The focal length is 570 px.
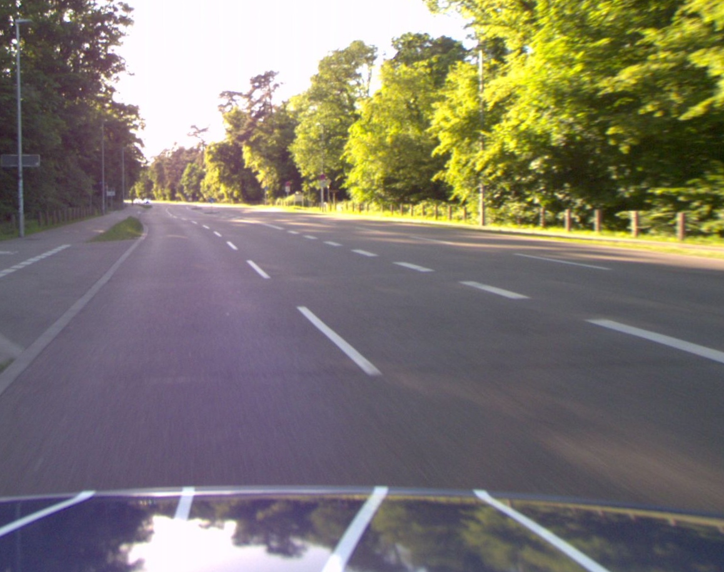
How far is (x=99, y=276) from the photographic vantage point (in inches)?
441

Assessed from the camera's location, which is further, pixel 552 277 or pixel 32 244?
pixel 32 244

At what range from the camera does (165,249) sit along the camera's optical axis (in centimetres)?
1710

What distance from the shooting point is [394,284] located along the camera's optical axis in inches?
402

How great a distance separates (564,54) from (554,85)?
4.64ft

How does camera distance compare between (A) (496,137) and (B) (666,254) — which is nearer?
(B) (666,254)

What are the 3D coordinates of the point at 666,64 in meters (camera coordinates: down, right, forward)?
(-6.26, 7.97, 18.29)

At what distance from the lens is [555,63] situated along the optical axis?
21.9m

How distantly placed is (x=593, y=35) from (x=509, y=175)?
283 inches

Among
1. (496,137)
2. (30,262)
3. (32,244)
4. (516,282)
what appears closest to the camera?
(516,282)

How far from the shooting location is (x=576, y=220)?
26473 mm

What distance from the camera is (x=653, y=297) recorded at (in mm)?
9373

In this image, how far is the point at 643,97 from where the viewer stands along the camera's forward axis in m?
20.2

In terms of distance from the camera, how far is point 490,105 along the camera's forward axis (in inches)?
1034

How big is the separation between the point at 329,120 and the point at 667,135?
39.2m

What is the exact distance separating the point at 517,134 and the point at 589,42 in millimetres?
4229

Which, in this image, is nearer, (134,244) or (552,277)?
(552,277)

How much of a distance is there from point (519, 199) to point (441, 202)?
9882mm

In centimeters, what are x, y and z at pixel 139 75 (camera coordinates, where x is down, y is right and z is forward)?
(-1509, -1595, 3737)

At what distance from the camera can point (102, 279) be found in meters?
10.9

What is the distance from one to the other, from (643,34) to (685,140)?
4.00 meters

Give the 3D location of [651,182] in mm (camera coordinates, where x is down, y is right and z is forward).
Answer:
(-3659, 9051, 22473)

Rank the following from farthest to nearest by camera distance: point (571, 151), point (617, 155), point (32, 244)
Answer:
point (571, 151)
point (617, 155)
point (32, 244)
